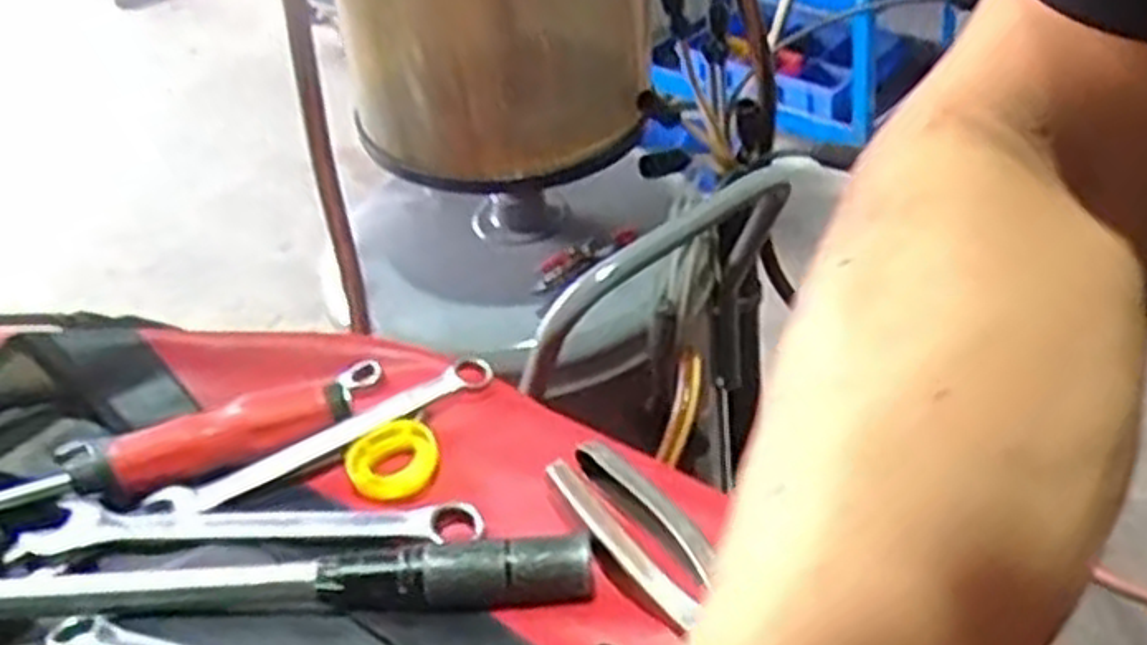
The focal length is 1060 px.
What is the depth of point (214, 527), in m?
0.470
